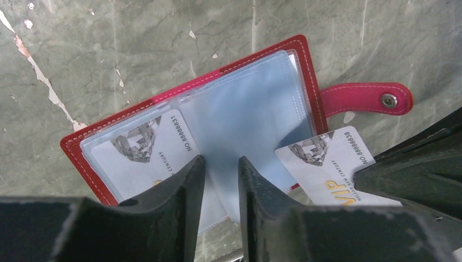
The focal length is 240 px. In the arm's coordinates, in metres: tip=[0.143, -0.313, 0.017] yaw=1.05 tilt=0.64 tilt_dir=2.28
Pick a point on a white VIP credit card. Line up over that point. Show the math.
White VIP credit card: pixel (323, 159)
Where the gripper would land: (219, 157)
Error right in the picture: about 0.062 m
Error up in the picture: about 0.001 m
Picture right, in the arm's axes = (cos(yaw), sin(yaw)) = (cos(1.05), sin(1.05)) = (0.498, 0.867)
Picture up, in the arm's axes = (-sin(yaw), cos(yaw)) = (-0.867, 0.498)
Move = error right * picture right + error up * picture up = 0.062 * (0.498, 0.867) + 0.001 * (-0.867, 0.498) = (0.030, 0.054) m
New position = tip + move = (0.143, -0.313) + (0.030, 0.054) = (0.173, -0.259) m
Distance to move = sqrt(0.030^2 + 0.054^2) = 0.062 m
Lined up before the move (within 0.02 m)? 0.062 >= 0.02, so no
